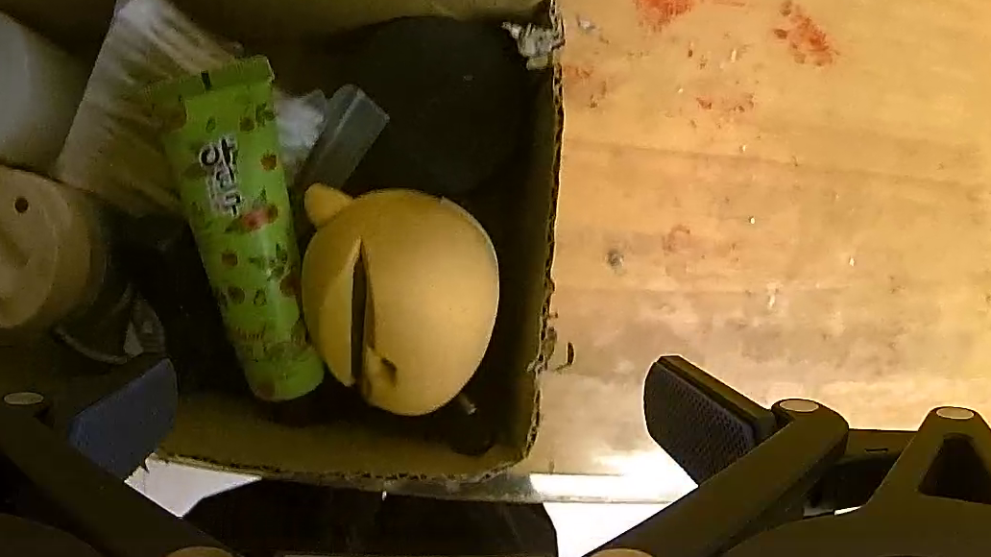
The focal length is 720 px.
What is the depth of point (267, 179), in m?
0.199
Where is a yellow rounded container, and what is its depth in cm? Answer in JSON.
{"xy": [402, 296], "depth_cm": 17.2}
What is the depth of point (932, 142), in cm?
25.7
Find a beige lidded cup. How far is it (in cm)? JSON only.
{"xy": [12, 246], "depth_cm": 18.7}
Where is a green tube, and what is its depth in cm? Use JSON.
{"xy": [238, 217], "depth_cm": 19.8}
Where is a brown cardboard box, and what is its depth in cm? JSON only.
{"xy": [547, 209], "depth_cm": 19.0}
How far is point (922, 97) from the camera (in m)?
0.259
